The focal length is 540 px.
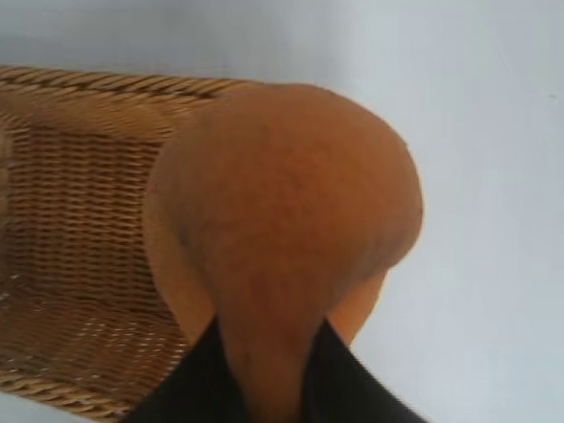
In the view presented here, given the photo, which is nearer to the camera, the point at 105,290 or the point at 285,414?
the point at 285,414

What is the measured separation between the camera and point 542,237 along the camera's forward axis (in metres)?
0.31

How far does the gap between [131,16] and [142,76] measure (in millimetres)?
118

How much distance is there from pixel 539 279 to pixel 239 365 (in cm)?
27.4

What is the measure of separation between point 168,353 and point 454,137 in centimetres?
22.1

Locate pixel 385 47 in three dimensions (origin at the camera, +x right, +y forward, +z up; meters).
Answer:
(0.064, 0.328, 0.101)

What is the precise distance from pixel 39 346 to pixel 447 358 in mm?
251

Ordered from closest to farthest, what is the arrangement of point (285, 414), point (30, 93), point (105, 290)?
point (285, 414) < point (30, 93) < point (105, 290)

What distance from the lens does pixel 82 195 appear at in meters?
0.38

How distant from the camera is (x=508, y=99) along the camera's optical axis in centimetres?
31.3

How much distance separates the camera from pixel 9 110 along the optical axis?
35.5 cm

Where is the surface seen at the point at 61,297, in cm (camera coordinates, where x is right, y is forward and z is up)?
(-15.8, 38.7, -6.2)

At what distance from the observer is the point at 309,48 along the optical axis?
339mm

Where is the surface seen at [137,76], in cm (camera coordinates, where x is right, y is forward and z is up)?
(-7.5, 27.5, 7.0)

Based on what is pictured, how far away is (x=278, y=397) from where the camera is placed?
83mm

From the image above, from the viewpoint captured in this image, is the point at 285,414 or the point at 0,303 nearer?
the point at 285,414

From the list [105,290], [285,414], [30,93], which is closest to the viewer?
[285,414]

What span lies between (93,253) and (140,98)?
150 millimetres

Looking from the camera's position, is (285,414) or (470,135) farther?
(470,135)

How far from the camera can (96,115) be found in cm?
32.5

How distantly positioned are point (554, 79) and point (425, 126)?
0.07 m

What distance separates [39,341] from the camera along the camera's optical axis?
347 mm

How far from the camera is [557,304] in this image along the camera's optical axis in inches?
12.24
